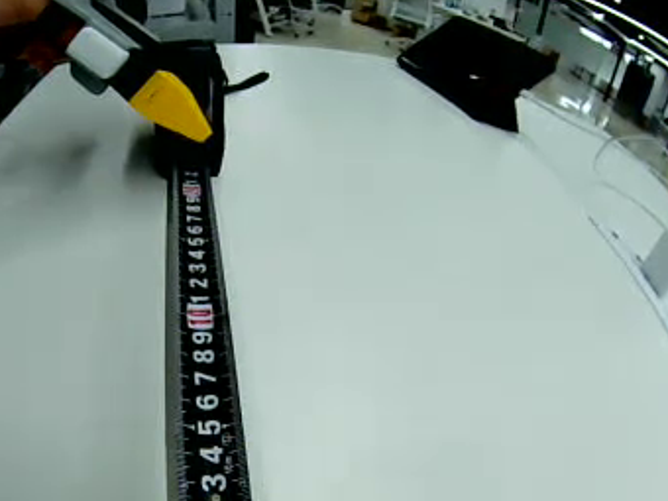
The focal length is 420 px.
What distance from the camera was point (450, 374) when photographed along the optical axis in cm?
18.4

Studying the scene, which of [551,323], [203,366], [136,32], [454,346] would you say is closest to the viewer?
[203,366]

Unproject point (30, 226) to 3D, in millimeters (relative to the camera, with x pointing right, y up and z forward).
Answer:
(-177, 24, 203)

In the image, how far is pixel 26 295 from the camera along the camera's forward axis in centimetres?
16.4

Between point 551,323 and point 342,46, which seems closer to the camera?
point 551,323

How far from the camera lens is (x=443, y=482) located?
0.470 feet

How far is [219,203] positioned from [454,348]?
0.511 feet

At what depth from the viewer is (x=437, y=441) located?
15.7 cm

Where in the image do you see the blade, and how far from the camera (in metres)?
(205, 358), 0.146 metres

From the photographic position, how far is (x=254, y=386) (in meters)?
0.16

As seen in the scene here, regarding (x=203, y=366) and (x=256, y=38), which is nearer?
(x=203, y=366)

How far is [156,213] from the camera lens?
0.750ft

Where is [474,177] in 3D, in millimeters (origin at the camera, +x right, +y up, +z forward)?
(126, 68, 353)

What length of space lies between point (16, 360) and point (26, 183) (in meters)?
0.16

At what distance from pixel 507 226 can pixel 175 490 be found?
11.24 inches

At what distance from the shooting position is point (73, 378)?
138 mm

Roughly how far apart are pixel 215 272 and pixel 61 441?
0.10 meters

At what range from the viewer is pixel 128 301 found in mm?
175
